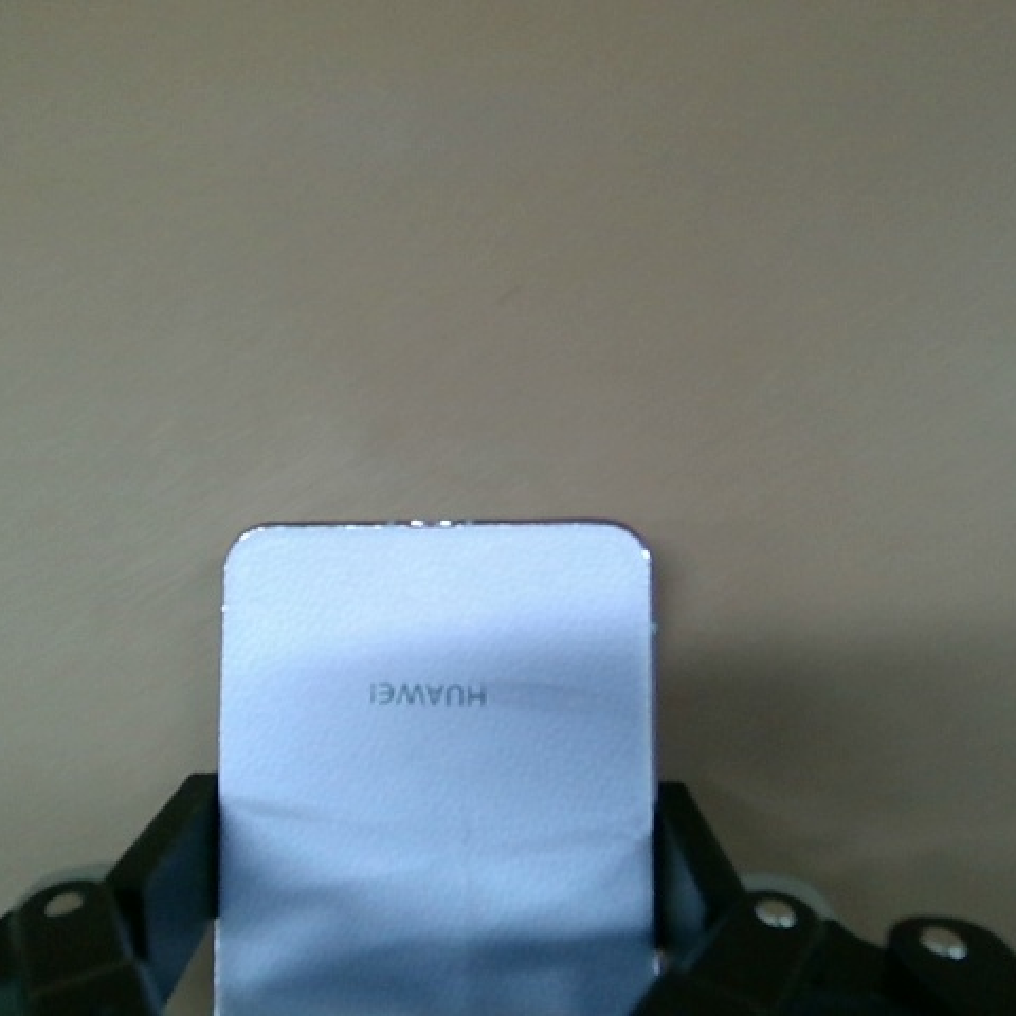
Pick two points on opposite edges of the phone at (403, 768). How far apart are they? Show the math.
True size ≈ 7.3 cm
Opposite edges: (221, 768), (655, 768)
Apparent size = 655 − 221 = 434 px
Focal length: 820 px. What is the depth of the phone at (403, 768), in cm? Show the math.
Depth = focal length × true size / apparent size = 820 × 7.3 / 434 = 13.8 cm
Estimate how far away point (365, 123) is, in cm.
17.6
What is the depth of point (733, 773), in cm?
15.4
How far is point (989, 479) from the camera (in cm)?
15.9
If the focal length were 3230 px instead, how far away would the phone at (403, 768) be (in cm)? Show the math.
Depth = focal length × true size / apparent size = 3230 × 7.3 / 434 = 54.3 cm
